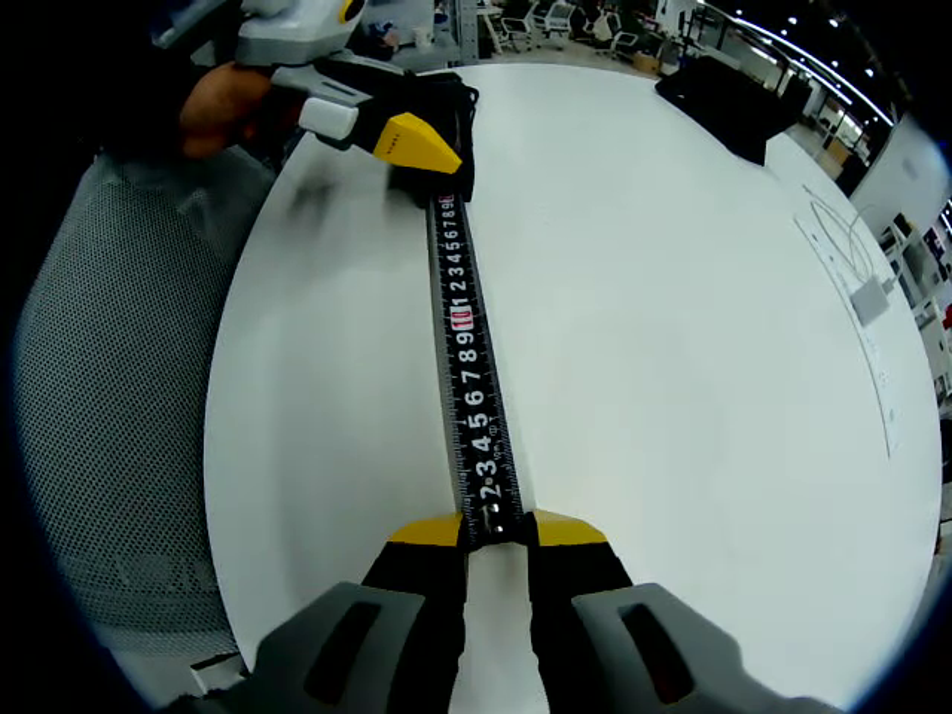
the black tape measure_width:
24 mm
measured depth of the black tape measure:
125 mm
